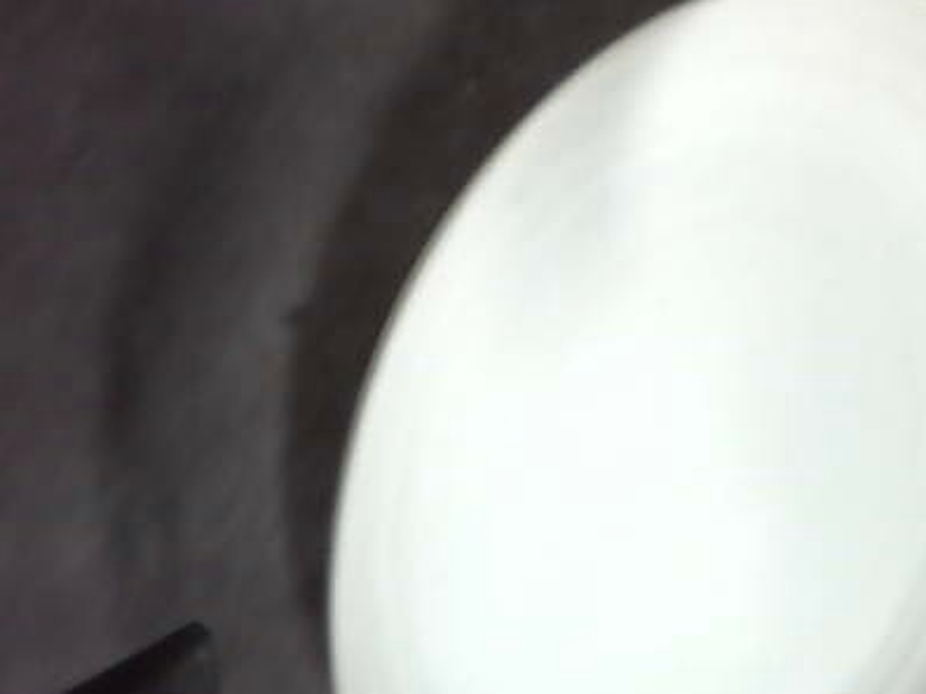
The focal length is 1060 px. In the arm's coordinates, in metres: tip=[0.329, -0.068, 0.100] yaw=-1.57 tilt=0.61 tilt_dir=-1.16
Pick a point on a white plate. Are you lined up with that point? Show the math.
White plate: pixel (730, 465)
Where the gripper would land if lowered straight down: (408, 528)
Offset right in the image ≈ 0.080 m
Offset up in the image ≈ -0.001 m
Image right, in the arm's axes = (cos(yaw), sin(yaw)) = (cos(-1.57), sin(-1.57)) = (0.001, -1.000)
Image up, in the arm's axes = (-sin(yaw), cos(yaw)) = (1.000, 0.001)
Move = offset right × image right + offset up × image up = 0.080 × (0.001, -1.000) + (-0.001) × (1.000, 0.001) = (-0.001, -0.080) m
Goal = tip + move = (0.329, -0.068) + (-0.001, -0.080) = (0.328, -0.148) m
Length of the move = √((-0.001)² + (-0.080)²) = 0.080 m
Lined up (within 0.02 m)? 0.080 ≥ 0.02, so no
